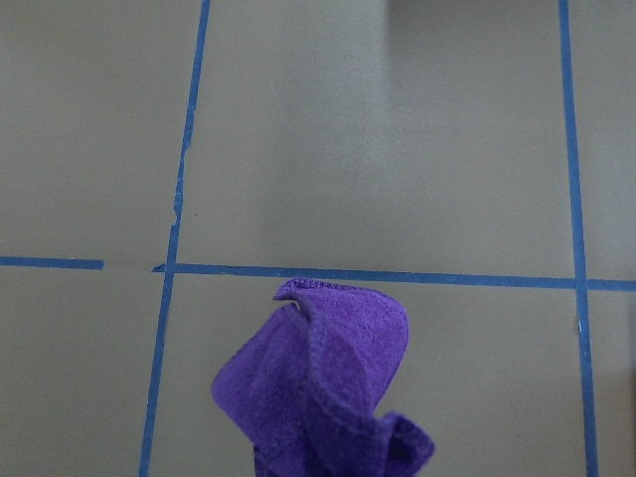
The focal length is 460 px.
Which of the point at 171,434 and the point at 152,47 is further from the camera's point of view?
the point at 152,47

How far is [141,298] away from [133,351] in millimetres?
52

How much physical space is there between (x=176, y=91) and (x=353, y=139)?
0.667 feet

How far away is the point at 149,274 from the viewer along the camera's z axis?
466mm

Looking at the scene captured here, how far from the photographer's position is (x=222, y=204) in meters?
0.48

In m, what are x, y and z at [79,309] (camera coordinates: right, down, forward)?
(-0.243, 0.073, 0.464)

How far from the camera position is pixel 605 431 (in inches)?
15.82

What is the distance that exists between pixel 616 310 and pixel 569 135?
17.6cm

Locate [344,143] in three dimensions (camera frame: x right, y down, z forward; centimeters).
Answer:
(2.6, -9.8, 47.9)

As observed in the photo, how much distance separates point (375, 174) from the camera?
0.47 meters

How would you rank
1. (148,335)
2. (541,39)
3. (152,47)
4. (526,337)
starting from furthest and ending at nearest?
1. (152,47)
2. (541,39)
3. (148,335)
4. (526,337)

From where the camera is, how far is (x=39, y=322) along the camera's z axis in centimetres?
46.4

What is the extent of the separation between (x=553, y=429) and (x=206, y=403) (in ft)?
1.03

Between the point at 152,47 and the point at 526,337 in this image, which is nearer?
the point at 526,337

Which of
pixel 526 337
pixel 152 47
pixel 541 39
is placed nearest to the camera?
pixel 526 337

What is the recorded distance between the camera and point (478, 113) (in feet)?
1.55

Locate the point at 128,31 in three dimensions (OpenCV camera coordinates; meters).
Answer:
(-0.219, -0.237, 0.527)

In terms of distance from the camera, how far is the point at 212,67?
1.671 feet

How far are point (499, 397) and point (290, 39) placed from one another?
1.392 ft

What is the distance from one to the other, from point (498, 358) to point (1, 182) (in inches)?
21.45

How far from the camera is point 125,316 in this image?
18.06 inches

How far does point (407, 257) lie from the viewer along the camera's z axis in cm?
44.9
